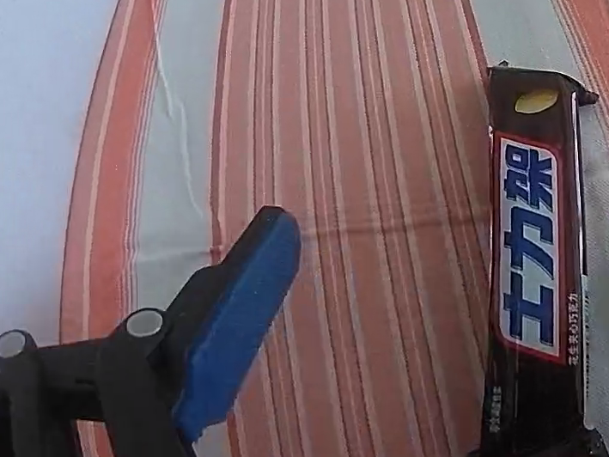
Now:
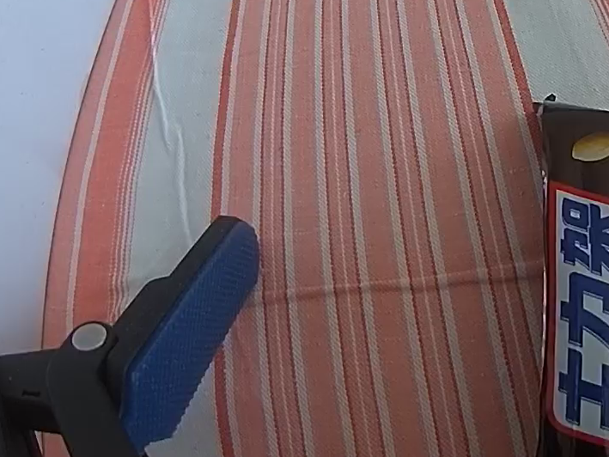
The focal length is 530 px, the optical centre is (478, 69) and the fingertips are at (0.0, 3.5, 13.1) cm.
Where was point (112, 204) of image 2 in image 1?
[124, 172]
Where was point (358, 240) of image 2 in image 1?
[337, 190]
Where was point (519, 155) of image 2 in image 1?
[475, 113]
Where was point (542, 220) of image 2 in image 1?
[490, 165]
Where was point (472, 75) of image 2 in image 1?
[435, 45]
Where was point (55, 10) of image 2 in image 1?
[67, 4]
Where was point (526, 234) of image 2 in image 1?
[480, 180]
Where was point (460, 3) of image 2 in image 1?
out of view
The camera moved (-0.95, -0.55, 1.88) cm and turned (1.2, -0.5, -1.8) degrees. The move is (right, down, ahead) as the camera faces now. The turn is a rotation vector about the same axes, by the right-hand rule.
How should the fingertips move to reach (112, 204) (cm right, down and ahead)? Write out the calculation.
Same point in image 1: (124, 172)
Lens distortion: too large to triangulate
Estimated depth ≈ 11.4 cm
Right of the camera ≈ -9.8 cm
Down from the camera ≈ 3.6 cm
From the fingertips = (right, down, depth) - fingertips = (-9.8, 3.6, 11.4) - (0.0, 3.5, 13.1) = (-9.8, 0.1, -1.7) cm
Between the fingers? no
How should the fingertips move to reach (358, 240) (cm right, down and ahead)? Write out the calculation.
Same point in image 1: (337, 190)
Lens distortion: too large to triangulate
Estimated depth ≈ 11.2 cm
Right of the camera ≈ -2.7 cm
Down from the camera ≈ 3.8 cm
From the fingertips = (right, down, depth) - fingertips = (-2.7, 3.8, 11.2) - (0.0, 3.5, 13.1) = (-2.7, 0.3, -1.9) cm
Between the fingers? maybe
